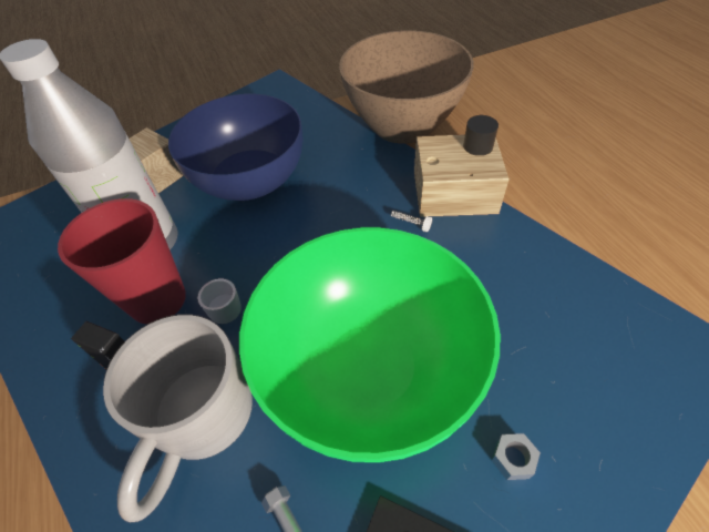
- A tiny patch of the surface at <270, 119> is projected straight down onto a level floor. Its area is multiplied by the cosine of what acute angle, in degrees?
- 72°
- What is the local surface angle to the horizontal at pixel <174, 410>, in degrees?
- 0°
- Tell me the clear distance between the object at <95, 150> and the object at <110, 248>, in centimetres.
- 1.2 centimetres
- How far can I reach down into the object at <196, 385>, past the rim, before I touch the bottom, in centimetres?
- 6.7 centimetres
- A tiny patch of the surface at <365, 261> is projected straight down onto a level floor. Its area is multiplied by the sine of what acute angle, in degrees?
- 27°
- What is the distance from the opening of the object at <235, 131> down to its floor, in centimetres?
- 5.5 centimetres
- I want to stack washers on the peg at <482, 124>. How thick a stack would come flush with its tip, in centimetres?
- 2.6 centimetres
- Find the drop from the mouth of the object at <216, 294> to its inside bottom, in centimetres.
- 1.9 centimetres
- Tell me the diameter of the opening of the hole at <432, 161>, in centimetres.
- 1.2 centimetres
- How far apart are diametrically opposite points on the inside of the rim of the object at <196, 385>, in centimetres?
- 7.3 centimetres
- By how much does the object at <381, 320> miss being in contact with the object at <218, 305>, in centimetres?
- 4.5 centimetres
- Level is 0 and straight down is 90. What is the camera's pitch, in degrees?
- 53°
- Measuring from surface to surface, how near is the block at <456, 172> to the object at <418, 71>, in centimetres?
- 2.1 centimetres
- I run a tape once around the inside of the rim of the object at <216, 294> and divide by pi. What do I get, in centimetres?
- 2.7 centimetres
